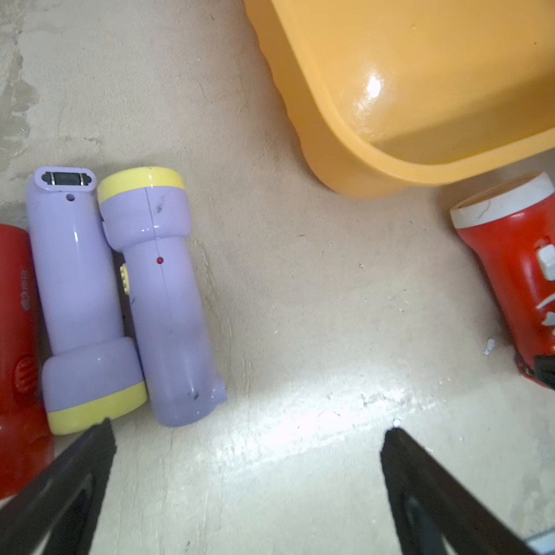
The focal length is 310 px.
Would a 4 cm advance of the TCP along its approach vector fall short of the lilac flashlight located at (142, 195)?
Yes.
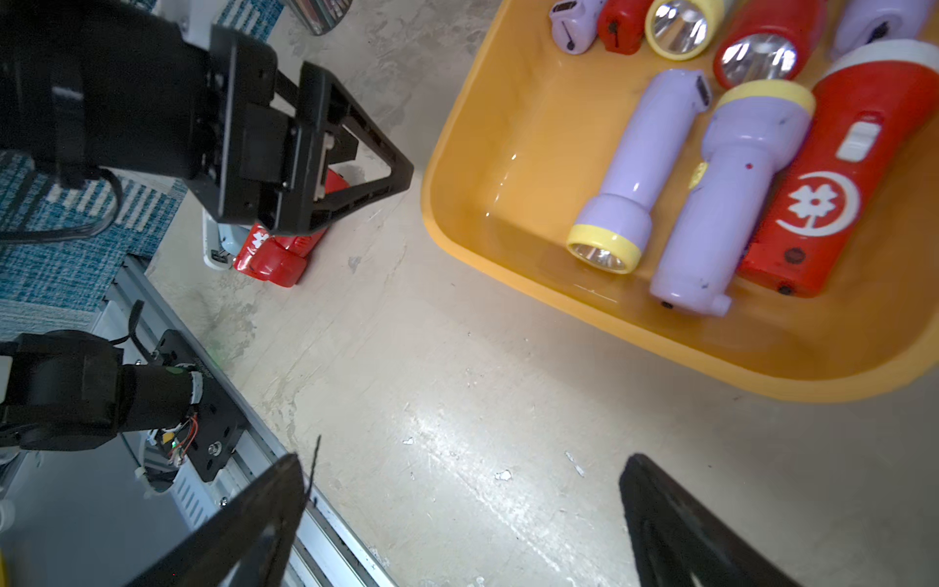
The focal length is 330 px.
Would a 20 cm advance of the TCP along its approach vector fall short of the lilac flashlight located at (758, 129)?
No.
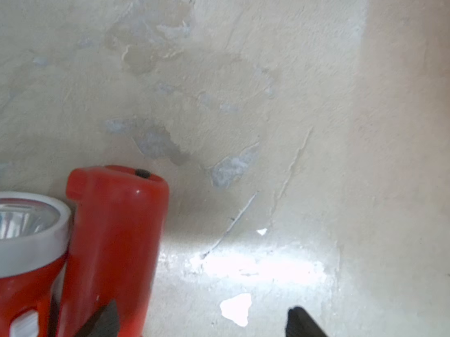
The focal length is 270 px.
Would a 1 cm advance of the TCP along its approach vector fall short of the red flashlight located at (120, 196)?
Yes.
